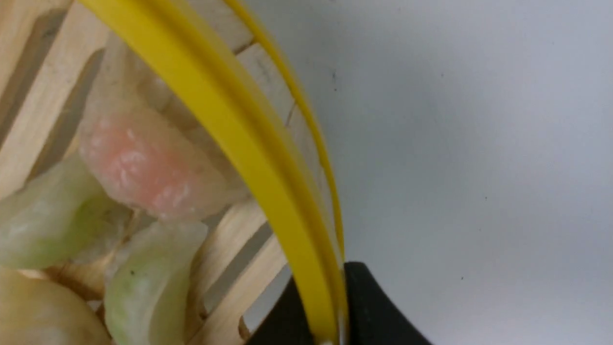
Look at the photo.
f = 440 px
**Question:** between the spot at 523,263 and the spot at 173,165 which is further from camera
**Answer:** The spot at 523,263.

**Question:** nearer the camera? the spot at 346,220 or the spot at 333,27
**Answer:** The spot at 333,27.

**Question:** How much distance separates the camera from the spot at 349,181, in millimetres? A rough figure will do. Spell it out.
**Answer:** Two hundred two millimetres.

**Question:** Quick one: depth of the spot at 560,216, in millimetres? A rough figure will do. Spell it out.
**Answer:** Two hundred twenty-two millimetres.

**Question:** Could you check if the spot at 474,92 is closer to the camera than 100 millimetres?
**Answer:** No.

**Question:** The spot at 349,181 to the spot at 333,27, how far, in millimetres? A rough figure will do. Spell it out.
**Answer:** Sixty-seven millimetres.

